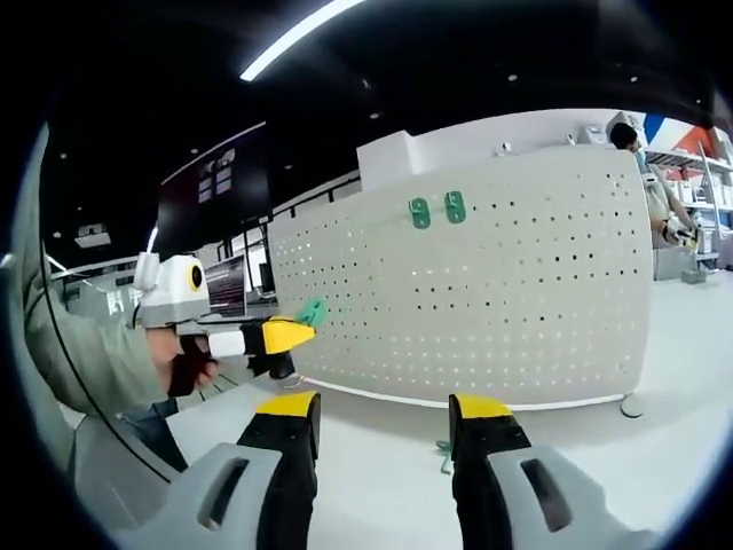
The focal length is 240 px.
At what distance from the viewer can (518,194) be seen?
0.853 ft

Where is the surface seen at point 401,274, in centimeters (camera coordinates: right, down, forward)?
(3.4, -1.1, 36.4)

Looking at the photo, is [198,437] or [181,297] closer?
[181,297]

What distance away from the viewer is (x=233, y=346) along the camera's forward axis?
16.9 centimetres

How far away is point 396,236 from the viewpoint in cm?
35.7

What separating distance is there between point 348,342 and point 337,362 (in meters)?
0.06

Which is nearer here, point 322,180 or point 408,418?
point 408,418

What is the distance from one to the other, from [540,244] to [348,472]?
0.38 metres

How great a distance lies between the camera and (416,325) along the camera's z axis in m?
0.36

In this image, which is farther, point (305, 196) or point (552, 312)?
point (305, 196)

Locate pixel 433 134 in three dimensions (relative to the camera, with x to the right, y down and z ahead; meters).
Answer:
(0.682, -1.839, 2.586)

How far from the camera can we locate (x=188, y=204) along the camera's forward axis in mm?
648

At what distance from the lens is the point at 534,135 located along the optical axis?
6.411 ft

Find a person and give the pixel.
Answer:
(659, 195)

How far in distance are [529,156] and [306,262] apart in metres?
0.42

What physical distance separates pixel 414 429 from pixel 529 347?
0.684 feet

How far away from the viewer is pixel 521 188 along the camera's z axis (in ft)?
0.84

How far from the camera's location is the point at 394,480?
0.22 metres
